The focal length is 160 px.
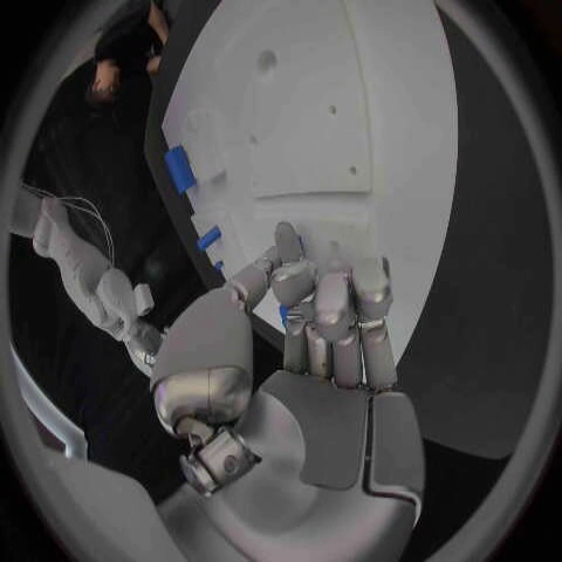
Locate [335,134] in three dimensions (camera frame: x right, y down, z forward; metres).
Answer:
(0.030, -0.070, 0.075)

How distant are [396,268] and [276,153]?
0.114 m

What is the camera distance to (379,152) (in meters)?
0.071

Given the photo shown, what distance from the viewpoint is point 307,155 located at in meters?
0.094

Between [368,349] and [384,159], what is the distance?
89 millimetres

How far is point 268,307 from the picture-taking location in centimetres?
29.5

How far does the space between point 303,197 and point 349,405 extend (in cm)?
12.0

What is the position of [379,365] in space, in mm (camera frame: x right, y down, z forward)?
(54, 37, 76)

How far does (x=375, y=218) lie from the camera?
0.095 meters

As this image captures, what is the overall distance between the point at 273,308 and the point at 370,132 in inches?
9.85

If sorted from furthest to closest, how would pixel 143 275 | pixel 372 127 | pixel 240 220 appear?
pixel 143 275, pixel 240 220, pixel 372 127

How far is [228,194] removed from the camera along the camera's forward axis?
0.609ft

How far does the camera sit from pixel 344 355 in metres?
0.082

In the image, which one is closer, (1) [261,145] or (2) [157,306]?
(1) [261,145]

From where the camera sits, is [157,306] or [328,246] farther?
[157,306]

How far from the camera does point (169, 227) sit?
2.441 feet

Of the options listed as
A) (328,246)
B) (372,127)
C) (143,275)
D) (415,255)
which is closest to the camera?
(372,127)

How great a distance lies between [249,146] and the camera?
0.117m

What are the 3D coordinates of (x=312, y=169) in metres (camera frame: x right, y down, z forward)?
(0.019, -0.062, 0.097)

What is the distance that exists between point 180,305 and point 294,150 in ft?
4.219

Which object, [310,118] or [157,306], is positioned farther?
[157,306]

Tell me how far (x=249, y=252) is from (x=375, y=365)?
0.194 meters

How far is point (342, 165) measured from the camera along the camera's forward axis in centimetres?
8.4
